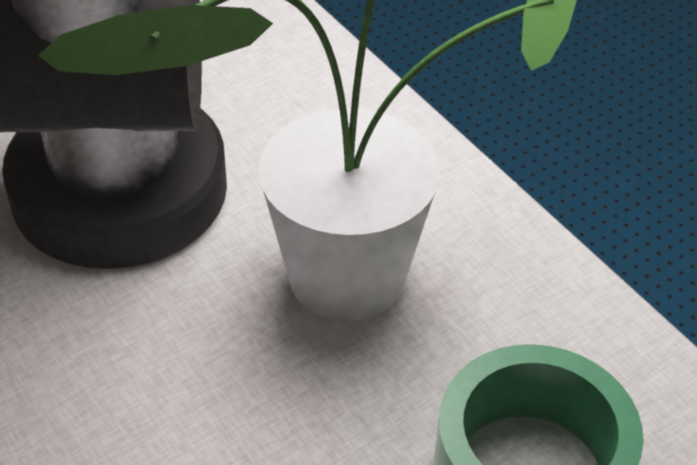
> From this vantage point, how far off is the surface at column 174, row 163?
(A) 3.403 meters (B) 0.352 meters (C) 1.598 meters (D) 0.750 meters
D
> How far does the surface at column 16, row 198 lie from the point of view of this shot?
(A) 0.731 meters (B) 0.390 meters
A
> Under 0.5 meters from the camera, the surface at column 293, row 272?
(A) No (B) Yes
A
